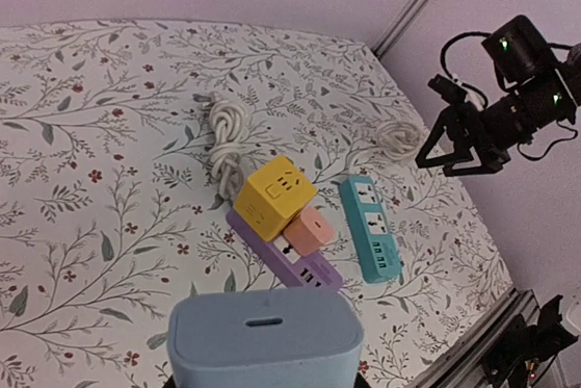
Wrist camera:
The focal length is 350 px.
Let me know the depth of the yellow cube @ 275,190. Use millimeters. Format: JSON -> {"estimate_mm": 358}
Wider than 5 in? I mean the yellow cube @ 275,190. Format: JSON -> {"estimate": false}
